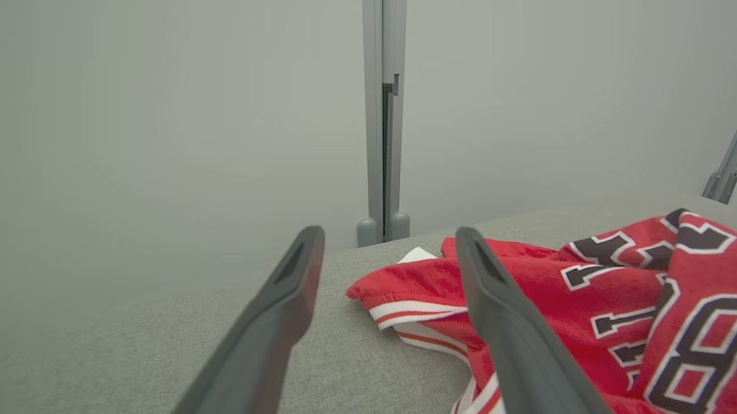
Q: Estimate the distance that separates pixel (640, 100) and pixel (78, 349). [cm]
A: 100.9 cm
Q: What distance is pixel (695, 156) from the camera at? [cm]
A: 86.7 cm
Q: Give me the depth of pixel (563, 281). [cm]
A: 18.3 cm
